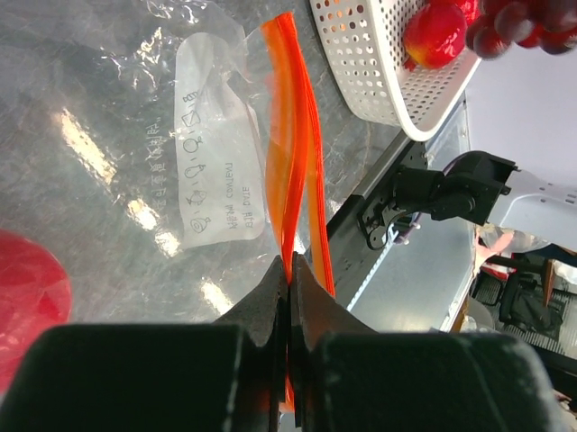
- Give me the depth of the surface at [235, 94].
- Roughly 30.0 centimetres.
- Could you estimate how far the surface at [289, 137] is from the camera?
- Roughly 13.7 centimetres.
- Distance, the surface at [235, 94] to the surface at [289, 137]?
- Roughly 18.6 centimetres.
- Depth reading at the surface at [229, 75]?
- Roughly 29.3 centimetres.
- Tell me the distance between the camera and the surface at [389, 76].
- Roughly 31.6 centimetres.
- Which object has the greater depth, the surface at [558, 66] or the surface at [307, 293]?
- The surface at [558, 66].
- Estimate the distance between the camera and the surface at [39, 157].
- Roughly 20.6 centimetres.
